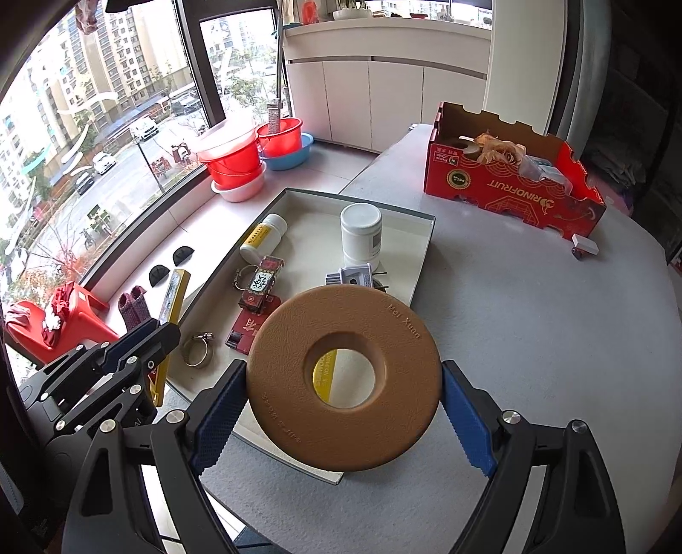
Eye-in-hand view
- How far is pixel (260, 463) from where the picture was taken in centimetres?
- 18.7 centimeters
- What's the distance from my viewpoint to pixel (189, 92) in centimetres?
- 94.0 centimeters
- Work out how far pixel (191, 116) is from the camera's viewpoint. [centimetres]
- 104.9 centimeters
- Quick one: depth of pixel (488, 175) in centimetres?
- 29.2 centimeters
